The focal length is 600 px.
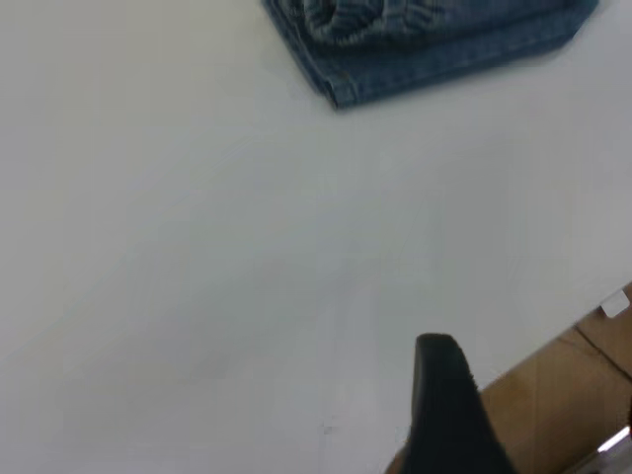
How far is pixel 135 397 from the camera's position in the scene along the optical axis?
42.9 centimetres

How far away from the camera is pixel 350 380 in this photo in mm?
428

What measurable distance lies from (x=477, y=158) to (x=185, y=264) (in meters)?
0.249

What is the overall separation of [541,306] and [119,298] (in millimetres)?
313

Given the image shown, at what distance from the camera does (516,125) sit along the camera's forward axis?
0.505 meters

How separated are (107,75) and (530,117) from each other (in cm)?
36.5

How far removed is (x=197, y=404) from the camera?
1.399 ft

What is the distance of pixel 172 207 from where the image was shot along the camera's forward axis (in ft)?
1.592

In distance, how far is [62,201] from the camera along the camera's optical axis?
0.490 m

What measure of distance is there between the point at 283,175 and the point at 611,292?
0.264m

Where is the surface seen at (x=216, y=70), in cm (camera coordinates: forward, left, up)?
(53.3, 9.3, 15.2)

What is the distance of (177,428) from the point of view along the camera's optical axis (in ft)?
1.381

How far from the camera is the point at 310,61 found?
518mm

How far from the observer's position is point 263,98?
1.710 feet

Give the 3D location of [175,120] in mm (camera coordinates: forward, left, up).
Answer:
(515, 125, 105)

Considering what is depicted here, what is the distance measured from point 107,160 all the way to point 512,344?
35.0 centimetres

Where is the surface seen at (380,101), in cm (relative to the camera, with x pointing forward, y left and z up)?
(51.7, -4.9, 12.2)

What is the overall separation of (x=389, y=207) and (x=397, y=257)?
0.139ft
